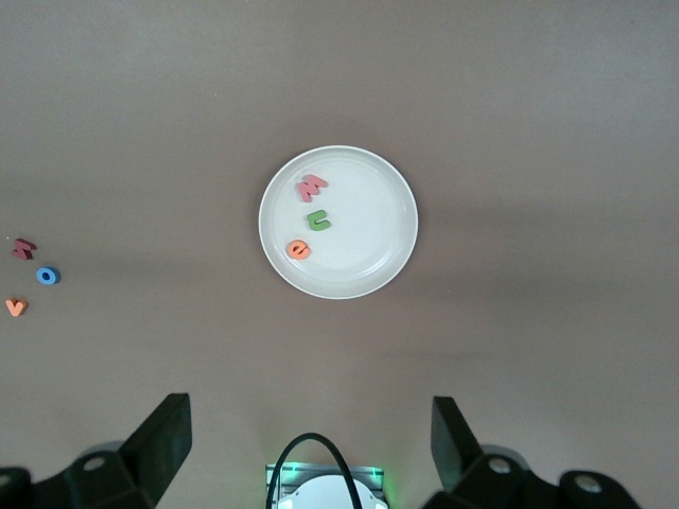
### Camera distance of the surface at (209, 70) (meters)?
0.472

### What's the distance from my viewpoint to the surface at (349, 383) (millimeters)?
621

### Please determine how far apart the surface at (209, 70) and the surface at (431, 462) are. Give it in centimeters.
66.6

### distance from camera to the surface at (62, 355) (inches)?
23.8

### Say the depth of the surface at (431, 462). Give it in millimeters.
675

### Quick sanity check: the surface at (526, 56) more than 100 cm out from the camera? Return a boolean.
false

